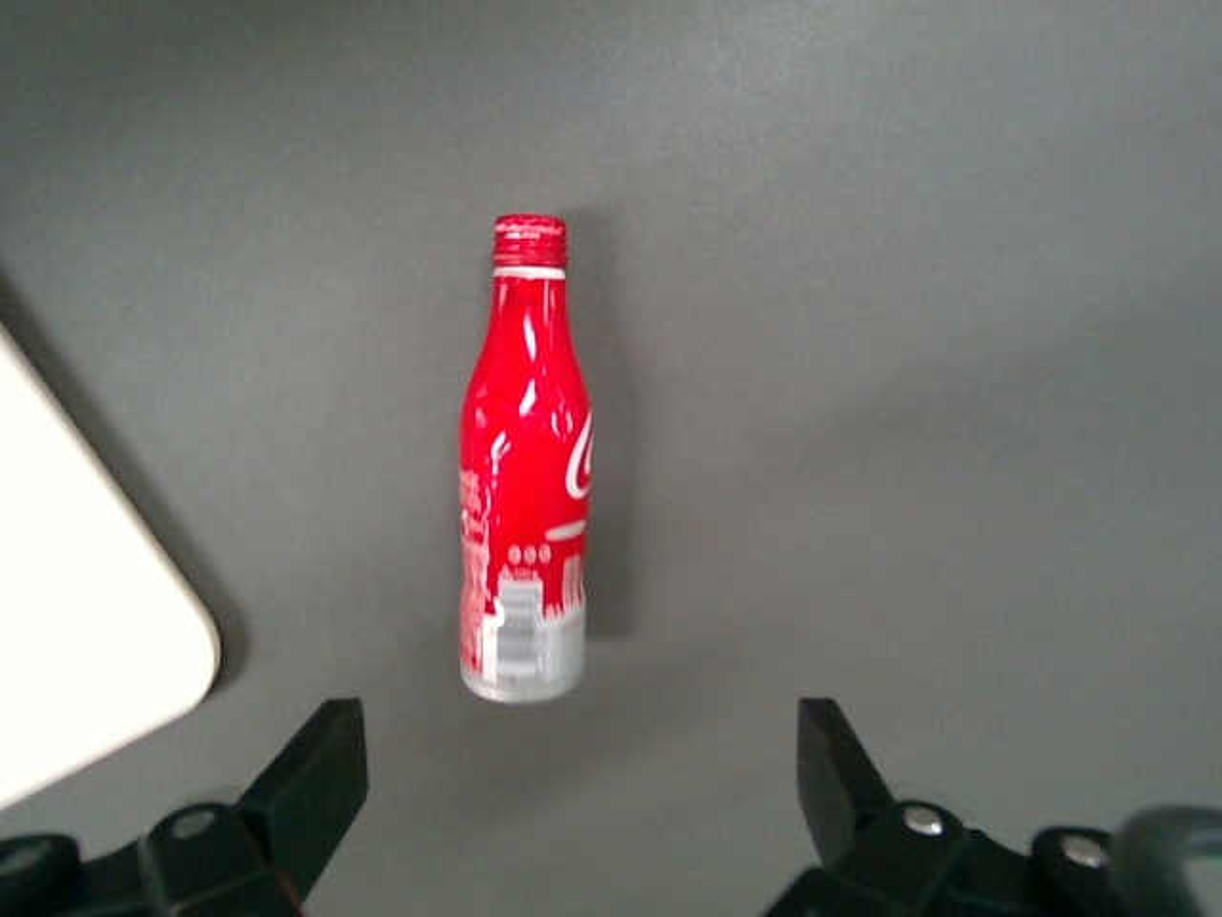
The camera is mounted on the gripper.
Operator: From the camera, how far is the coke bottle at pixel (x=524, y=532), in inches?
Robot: 10.8 in
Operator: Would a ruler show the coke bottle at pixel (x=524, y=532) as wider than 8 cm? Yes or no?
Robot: No
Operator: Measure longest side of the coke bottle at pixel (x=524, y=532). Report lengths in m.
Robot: 0.186 m
